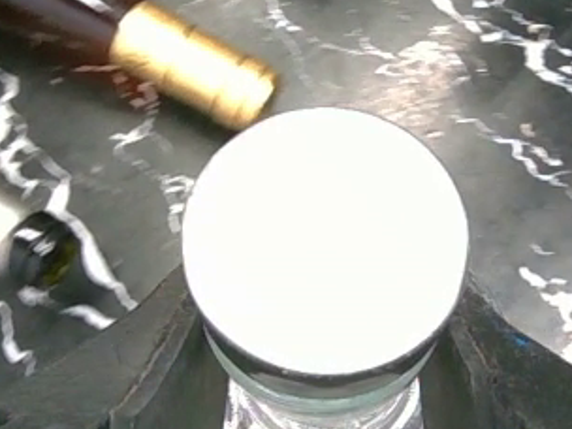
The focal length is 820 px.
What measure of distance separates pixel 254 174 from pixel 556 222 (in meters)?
0.270

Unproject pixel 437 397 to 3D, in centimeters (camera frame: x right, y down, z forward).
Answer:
(2.1, 2.5, 11.1)

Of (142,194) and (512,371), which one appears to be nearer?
(512,371)

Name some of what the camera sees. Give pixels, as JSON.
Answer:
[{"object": "clear wine bottle", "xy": [320, 221]}]

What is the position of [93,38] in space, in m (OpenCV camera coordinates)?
(-0.075, -0.069, 0.321)

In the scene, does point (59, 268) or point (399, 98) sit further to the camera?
point (399, 98)

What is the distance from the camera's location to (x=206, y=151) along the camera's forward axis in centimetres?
35.9

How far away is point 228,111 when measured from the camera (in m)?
0.315

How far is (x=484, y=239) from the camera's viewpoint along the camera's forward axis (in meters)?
0.345

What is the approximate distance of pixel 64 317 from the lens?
34.9 cm

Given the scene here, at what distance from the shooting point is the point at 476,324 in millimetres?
104

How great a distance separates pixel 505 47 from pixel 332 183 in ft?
0.936

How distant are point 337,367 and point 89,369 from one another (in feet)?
0.091

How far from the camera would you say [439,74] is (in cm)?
36.0

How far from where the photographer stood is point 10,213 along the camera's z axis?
297 mm

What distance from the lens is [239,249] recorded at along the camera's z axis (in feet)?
0.326

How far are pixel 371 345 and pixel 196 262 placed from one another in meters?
0.023
